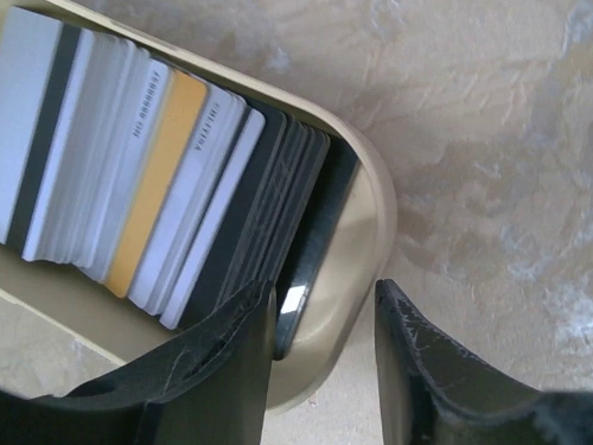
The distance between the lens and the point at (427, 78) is 17.5 cm.
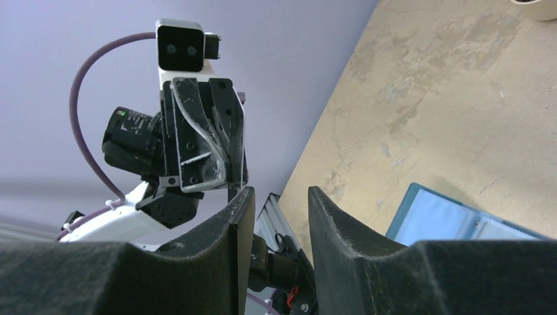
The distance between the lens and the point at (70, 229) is 43.8 cm.
